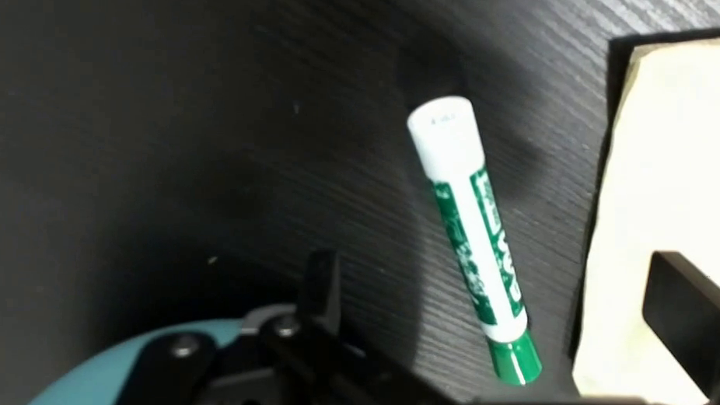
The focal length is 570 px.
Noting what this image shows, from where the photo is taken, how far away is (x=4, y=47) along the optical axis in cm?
14.9

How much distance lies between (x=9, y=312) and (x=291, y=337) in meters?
0.135

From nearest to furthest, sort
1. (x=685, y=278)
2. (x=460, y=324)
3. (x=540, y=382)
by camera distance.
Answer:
1. (x=685, y=278)
2. (x=460, y=324)
3. (x=540, y=382)

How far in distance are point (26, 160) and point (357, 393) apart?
0.129m

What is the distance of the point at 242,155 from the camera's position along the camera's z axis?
17.0 cm

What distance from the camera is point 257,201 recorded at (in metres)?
0.180

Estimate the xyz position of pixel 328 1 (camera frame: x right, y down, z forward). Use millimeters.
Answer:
(-8, -52, 148)

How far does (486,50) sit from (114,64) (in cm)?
9.9

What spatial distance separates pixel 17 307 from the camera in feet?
0.645

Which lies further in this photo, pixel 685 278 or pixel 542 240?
pixel 542 240

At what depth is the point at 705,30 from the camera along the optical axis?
6.24 inches

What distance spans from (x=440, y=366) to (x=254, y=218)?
0.334ft

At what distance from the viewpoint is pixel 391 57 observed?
0.514 ft

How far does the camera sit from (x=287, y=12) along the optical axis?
0.148 metres

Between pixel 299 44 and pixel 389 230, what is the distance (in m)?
0.068

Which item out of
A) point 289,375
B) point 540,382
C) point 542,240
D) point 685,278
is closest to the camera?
point 289,375

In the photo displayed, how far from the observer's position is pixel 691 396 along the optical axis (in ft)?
0.808

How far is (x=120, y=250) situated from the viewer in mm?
187

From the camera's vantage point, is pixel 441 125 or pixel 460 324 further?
pixel 460 324

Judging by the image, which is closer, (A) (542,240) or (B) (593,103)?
(B) (593,103)

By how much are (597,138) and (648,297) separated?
51 mm

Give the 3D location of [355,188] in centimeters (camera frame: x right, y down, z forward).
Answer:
(-0.1, -0.4, 18.0)

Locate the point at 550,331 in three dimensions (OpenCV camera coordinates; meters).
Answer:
(0.076, 0.051, 0.223)
